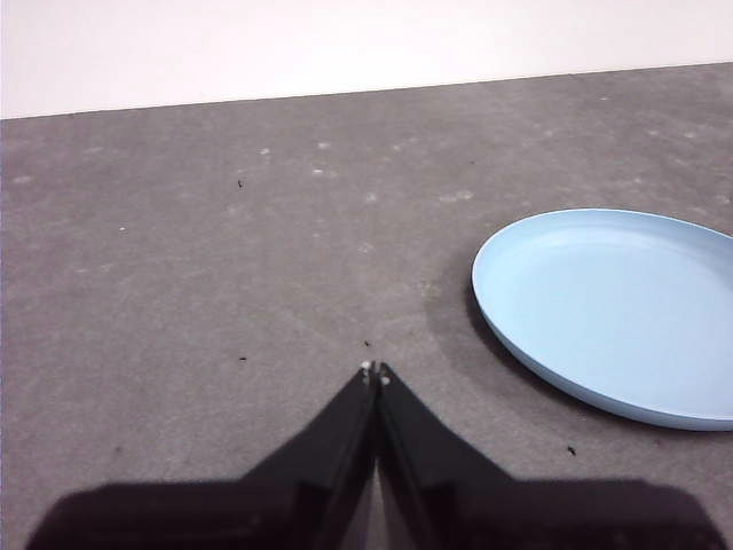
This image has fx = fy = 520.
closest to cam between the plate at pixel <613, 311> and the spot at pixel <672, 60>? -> Should be the plate at pixel <613, 311>.
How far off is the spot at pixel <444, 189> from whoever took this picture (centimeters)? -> I'd estimate 48.8 cm.
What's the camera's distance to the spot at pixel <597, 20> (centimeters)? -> Its depth is about 78.0 cm.
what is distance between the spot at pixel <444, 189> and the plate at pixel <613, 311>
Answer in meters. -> 0.209 m
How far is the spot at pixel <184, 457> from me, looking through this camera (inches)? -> That's 9.8 in.
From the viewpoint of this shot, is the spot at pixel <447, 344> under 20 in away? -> Yes
